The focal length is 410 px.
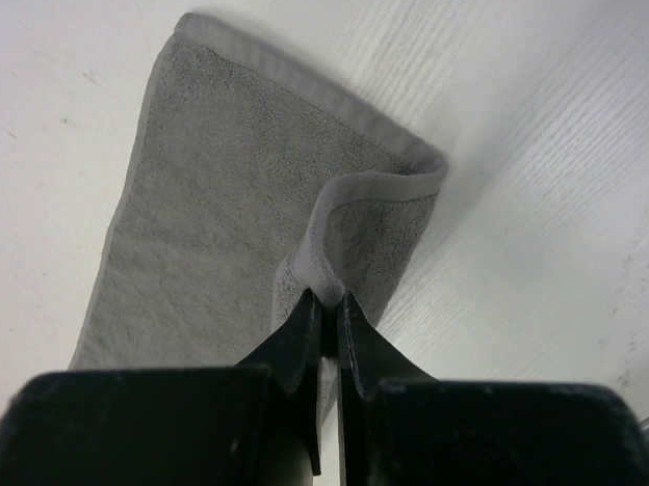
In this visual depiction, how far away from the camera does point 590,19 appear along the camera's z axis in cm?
18.2

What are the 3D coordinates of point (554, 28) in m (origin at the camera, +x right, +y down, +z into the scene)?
(0.107, -0.100, 0.187)

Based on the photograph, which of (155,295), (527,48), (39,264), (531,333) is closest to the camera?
(527,48)

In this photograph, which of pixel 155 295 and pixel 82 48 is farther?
pixel 155 295

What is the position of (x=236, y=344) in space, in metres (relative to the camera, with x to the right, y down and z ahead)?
(-0.070, 0.081, 0.328)

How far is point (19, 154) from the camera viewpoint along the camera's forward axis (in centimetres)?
32.8

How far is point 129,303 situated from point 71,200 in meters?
0.095

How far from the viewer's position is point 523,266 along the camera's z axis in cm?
23.2

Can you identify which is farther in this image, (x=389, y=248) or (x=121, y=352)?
(x=121, y=352)

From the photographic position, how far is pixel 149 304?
1.128 ft

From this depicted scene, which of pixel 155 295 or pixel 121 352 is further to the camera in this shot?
pixel 121 352

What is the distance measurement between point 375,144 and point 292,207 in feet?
0.222

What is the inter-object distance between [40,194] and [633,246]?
418mm

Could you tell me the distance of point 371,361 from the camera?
8.2 cm

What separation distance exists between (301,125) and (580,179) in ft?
0.508

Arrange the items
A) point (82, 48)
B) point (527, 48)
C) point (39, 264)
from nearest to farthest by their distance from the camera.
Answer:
point (527, 48) → point (82, 48) → point (39, 264)

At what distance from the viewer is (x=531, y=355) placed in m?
0.250

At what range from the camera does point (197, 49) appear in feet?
0.812

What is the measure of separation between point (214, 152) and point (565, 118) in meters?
0.203

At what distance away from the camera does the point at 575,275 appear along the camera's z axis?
22.4 cm

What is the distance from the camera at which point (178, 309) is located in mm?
335

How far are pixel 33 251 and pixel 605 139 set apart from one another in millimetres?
437

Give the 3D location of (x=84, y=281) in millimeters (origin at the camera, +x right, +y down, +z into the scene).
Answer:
(-210, 34, 360)
